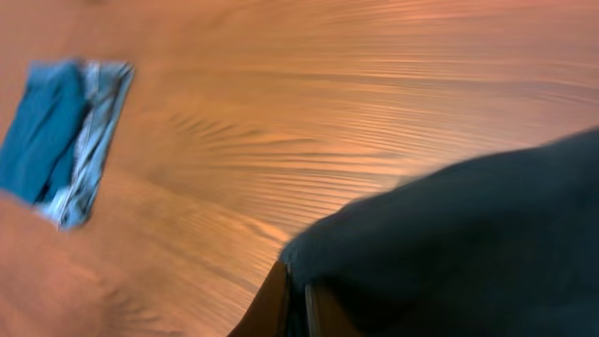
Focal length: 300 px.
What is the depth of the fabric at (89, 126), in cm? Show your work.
Physical size ≈ 29.9 cm
Edges: (58, 226), (110, 63)
Size in the image = sqrt((110 - 58)^2 + (226 - 63)^2) = 171 px
Distance from the camera = focal length * physical size / size in the image = 300 * 29.9 / 171 = 52.5 cm
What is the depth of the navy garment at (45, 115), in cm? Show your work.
Physical size ≈ 24.9 cm
Edges: (26, 203), (57, 65)
Size in the image = sqrt((57 - 26)^2 + (203 - 65)^2) = 141 px
Distance from the camera = focal length * physical size / size in the image = 300 * 24.9 / 141 = 53.0 cm
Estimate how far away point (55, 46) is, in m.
0.767
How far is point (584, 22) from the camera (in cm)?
29.8
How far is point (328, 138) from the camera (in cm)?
37.8
